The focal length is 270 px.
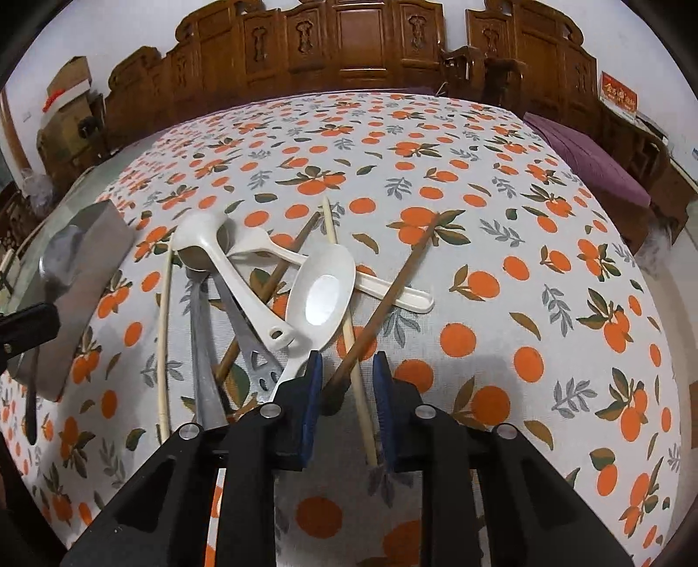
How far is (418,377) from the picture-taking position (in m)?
0.125

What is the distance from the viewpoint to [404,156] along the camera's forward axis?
25.3 centimetres

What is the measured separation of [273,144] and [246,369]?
0.297m

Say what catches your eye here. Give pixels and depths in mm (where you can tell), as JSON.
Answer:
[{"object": "white soup spoon", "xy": [325, 292], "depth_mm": 149}, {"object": "white ladle", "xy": [210, 244], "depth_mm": 169}, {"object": "pale chopstick", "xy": [349, 345], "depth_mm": 138}, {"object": "metal fork", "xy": [258, 367], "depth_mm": 130}, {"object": "metal spoon", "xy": [203, 349], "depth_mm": 140}, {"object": "tray", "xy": [103, 271]}]

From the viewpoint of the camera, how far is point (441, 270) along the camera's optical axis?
0.531ft

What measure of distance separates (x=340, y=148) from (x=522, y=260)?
0.739 ft

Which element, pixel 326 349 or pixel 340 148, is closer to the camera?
pixel 326 349

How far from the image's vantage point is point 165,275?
7.05 inches

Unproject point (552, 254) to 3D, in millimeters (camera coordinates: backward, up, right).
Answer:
(-164, 32, 161)

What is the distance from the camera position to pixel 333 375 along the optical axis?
0.424 feet

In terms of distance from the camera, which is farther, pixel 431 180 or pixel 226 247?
pixel 431 180

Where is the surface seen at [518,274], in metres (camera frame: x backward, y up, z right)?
(-0.156, 0.014, 0.117)

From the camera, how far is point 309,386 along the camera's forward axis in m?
0.093

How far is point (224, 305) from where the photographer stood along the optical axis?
15.7 centimetres

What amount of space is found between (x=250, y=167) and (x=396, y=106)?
0.956 ft

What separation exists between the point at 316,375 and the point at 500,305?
0.378 feet

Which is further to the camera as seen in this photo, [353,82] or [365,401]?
[353,82]

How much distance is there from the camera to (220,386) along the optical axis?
0.423 feet
